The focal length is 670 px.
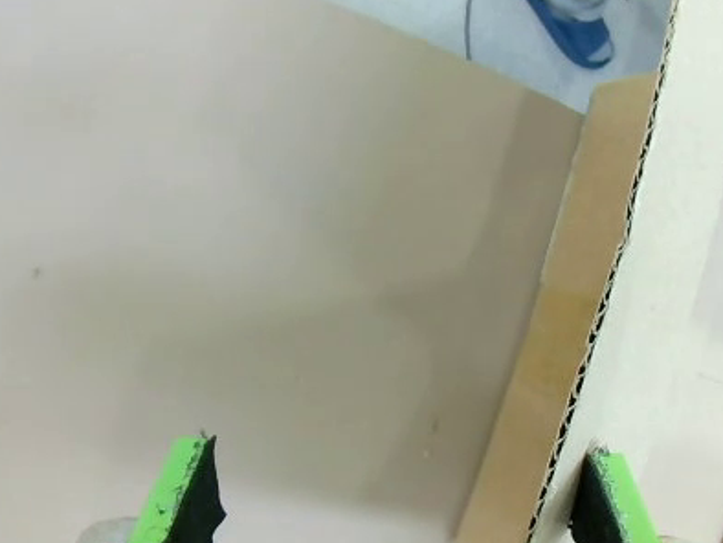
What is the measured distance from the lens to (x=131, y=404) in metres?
0.265

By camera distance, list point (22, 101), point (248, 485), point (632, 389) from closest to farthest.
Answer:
point (632, 389) < point (22, 101) < point (248, 485)

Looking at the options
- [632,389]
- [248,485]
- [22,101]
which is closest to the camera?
[632,389]

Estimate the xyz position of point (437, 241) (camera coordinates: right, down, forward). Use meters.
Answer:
(0.035, -0.014, 0.304)

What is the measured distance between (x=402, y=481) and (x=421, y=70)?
19.3 centimetres

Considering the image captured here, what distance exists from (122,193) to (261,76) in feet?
0.250

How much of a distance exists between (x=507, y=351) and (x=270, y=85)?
0.553 ft

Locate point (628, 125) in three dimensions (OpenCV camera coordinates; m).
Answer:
(0.126, -0.070, 0.293)

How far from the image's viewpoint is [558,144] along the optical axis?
0.322 meters

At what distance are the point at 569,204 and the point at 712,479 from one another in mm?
219

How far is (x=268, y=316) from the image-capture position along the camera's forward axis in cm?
28.2

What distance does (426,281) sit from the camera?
11.97 inches

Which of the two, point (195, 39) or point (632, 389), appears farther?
point (195, 39)

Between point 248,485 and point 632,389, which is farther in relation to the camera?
point 248,485

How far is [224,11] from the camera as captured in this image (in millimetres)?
264

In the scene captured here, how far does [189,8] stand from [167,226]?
0.304 feet

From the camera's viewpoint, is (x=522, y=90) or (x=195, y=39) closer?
(x=195, y=39)

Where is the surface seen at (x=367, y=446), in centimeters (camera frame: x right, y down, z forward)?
(0.3, 8.1, 30.1)

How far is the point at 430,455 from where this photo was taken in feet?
1.025

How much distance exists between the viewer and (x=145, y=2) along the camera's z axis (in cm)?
25.3

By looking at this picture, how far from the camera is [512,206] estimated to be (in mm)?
316

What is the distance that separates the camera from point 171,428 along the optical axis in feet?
0.890

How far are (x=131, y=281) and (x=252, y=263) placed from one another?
0.051 meters
